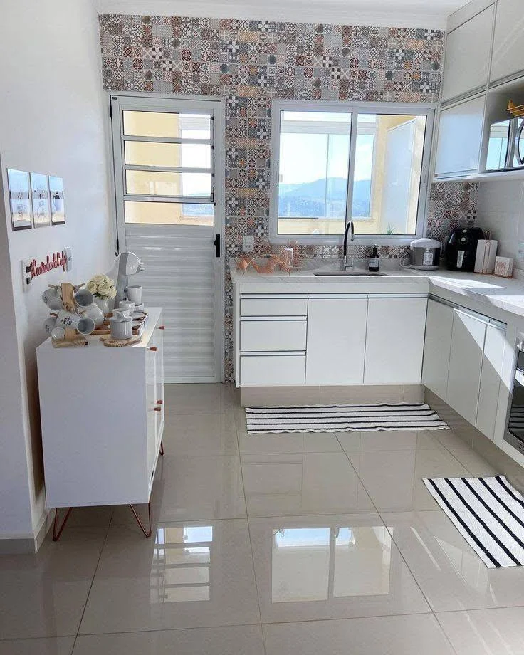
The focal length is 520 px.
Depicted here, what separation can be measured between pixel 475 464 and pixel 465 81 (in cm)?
258

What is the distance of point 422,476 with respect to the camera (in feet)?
9.53

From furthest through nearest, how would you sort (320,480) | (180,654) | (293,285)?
(293,285), (320,480), (180,654)

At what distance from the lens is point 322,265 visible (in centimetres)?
414

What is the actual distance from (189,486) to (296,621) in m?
1.03

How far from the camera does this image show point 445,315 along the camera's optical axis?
11.3ft

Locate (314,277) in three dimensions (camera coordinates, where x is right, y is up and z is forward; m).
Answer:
(0.36, 0.35, 3.62)

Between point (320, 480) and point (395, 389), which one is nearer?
point (320, 480)

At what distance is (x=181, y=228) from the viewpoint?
4012mm

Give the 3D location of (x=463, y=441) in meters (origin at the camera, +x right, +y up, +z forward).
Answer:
(1.29, -0.73, 3.36)

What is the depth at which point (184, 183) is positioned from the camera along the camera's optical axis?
396 centimetres

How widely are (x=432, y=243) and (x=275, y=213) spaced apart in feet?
4.03

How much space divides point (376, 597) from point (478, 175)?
2.69 metres

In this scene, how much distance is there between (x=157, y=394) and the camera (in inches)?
107

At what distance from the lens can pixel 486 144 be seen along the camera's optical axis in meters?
3.40

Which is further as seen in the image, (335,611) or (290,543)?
(290,543)

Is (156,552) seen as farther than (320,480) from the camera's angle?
No

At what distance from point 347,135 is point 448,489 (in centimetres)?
269

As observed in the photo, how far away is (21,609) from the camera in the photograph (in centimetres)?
191

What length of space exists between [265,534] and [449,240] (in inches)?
109

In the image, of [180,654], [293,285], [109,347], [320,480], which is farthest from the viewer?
[293,285]

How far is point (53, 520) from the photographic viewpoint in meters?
2.42

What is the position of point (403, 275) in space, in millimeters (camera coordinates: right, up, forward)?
(1048, 388, 3865)
